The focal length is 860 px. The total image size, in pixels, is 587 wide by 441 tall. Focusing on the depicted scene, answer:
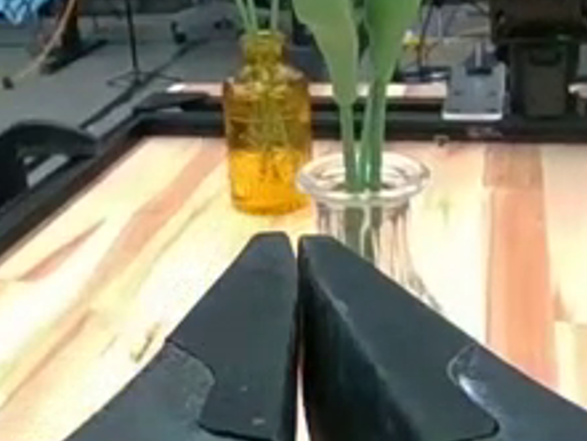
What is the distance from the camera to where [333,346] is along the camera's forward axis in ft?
0.28

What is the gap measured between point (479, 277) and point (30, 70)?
452.0 centimetres

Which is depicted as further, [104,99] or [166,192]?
[104,99]

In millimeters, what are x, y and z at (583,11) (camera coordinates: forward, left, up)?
(689, -227, 166)

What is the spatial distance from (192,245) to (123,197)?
114 mm

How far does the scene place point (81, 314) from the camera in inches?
20.37

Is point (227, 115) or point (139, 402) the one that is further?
point (227, 115)

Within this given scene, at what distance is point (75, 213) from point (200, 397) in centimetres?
61.9

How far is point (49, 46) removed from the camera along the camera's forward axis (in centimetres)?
488.7

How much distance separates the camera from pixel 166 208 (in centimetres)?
66.6

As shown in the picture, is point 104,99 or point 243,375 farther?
point 104,99

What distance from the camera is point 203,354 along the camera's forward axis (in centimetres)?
7.4

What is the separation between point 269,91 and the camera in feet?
2.02

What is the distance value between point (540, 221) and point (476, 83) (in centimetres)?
27.3

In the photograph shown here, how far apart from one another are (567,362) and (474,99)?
1.302 ft

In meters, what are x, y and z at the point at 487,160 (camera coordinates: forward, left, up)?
(0.723, -0.157, 0.051)

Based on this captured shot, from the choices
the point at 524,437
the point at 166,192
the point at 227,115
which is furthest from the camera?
the point at 166,192

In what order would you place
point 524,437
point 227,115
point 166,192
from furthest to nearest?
1. point 166,192
2. point 227,115
3. point 524,437

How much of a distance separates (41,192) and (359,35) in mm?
461

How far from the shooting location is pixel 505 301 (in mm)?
511

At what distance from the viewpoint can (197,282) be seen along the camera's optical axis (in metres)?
0.55

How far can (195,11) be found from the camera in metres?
5.22

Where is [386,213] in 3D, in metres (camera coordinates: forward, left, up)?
(0.323, -0.033, 0.003)
